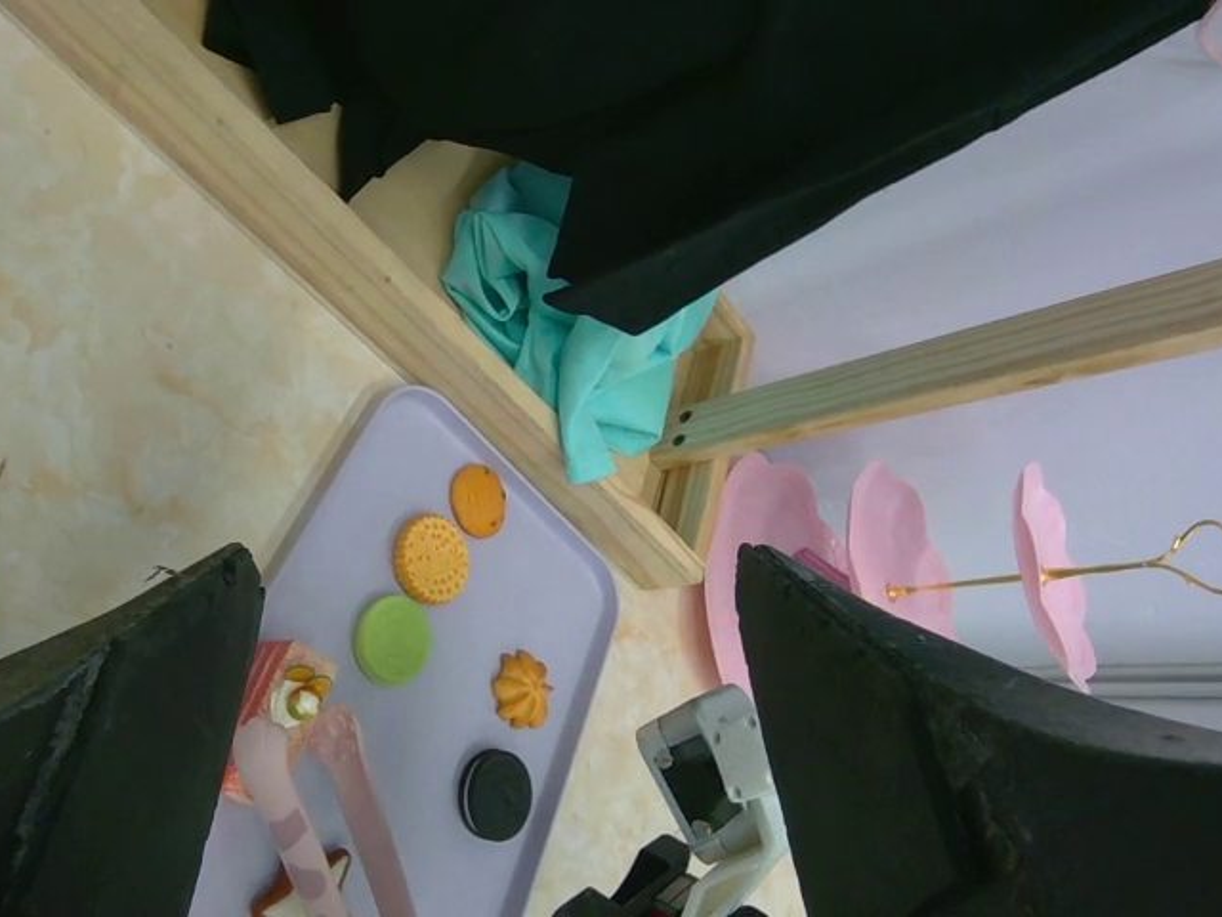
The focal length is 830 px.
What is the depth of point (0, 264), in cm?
33.5
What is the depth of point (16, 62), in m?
0.355
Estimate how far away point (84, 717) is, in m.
0.084
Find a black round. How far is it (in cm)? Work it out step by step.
Pixel: (497, 784)
Edges: (495, 749), (495, 841)
Size in pixels = 841 - 749 = 92 px
Actual size ≈ 4.6 cm
Distance from the camera = focal length · actual size / size in pixels = 830 · 4.6 / 92 = 41.5 cm
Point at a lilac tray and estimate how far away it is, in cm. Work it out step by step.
Pixel: (535, 606)
Edges: (349, 448), (553, 813)
Size in pixels = √((553 - 349)² + (813 - 448)²) = 418 px
Actual size ≈ 24.2 cm
Distance from the camera = focal length · actual size / size in pixels = 830 · 24.2 / 418 = 48.1 cm
